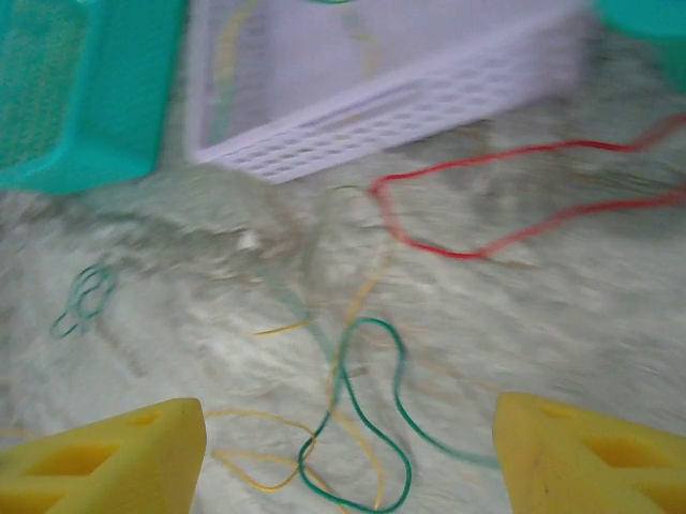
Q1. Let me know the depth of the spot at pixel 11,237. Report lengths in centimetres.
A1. 59.4 centimeters

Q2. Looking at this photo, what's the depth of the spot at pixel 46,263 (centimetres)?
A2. 52.5 centimeters

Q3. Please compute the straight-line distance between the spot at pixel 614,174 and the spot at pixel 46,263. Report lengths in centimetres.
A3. 60.6 centimeters

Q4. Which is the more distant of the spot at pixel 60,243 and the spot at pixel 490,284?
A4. the spot at pixel 60,243

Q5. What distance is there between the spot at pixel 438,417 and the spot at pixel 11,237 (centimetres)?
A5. 64.8 centimeters

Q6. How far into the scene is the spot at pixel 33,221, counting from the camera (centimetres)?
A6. 56.8 centimeters

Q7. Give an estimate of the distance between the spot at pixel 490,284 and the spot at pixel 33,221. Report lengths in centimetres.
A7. 60.7 centimeters

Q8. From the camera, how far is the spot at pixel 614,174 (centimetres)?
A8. 22.9 centimeters

